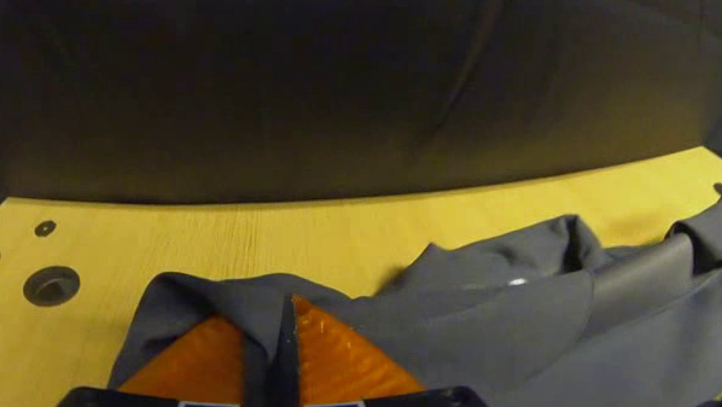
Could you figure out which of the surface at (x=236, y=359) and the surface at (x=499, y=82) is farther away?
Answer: In terms of distance to the camera, between the surface at (x=236, y=359) and the surface at (x=499, y=82) the larger belongs to the surface at (x=499, y=82).
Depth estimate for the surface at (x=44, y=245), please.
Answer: From where the picture was taken, the surface at (x=44, y=245) is about 10.7 inches away.
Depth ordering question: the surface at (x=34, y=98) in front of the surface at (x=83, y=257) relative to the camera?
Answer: Yes.
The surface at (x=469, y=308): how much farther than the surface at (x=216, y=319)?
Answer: Compared with the surface at (x=216, y=319), the surface at (x=469, y=308) is farther from the lens by 3.8 inches.
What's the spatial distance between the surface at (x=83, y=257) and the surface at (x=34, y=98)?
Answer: A string stretched from the surface at (x=83, y=257) to the surface at (x=34, y=98) would measure 6.5 inches.
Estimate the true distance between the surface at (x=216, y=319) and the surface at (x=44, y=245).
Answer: As the crow flies, the surface at (x=216, y=319) to the surface at (x=44, y=245) is 11.0 inches.
